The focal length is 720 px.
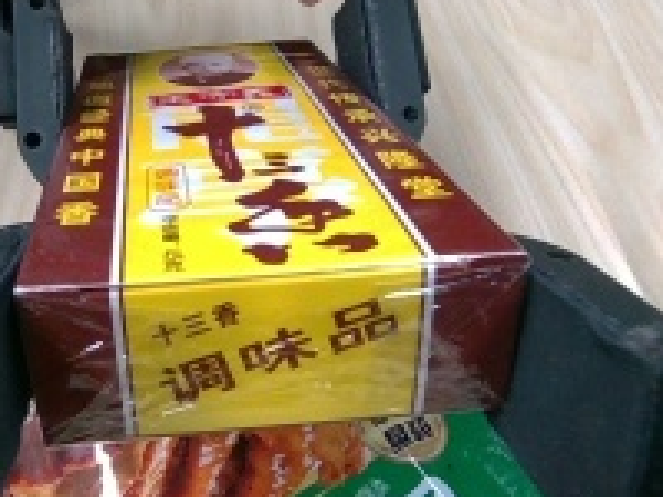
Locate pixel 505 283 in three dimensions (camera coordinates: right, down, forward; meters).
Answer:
(0.017, 0.003, 0.079)

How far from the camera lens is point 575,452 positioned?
0.079m

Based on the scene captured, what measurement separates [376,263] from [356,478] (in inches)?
5.15

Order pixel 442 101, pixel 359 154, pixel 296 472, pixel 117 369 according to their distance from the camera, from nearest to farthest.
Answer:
1. pixel 117 369
2. pixel 359 154
3. pixel 296 472
4. pixel 442 101

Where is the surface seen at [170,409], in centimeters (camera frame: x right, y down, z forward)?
(-1.7, 1.7, 7.5)

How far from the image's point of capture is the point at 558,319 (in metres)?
0.078

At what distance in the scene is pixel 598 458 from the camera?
0.076 meters

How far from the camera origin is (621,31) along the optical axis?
341mm

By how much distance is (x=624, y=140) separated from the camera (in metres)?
0.297

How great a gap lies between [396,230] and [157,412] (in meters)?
0.032

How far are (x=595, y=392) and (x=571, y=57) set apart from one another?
0.920 ft

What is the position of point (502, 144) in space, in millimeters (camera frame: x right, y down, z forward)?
(63, -40, 292)

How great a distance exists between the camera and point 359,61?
0.489ft

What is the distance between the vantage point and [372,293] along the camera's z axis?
0.245 feet

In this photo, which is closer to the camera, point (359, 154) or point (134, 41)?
point (359, 154)

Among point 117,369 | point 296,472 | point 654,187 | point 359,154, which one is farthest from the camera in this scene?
point 654,187

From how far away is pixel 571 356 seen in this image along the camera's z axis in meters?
0.077

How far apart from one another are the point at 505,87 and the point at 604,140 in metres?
0.044

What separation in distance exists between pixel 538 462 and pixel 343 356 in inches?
1.00

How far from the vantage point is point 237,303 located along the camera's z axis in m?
0.071

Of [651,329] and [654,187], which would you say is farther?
[654,187]

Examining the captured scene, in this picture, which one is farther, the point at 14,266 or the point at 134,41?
the point at 134,41

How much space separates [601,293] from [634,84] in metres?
0.265
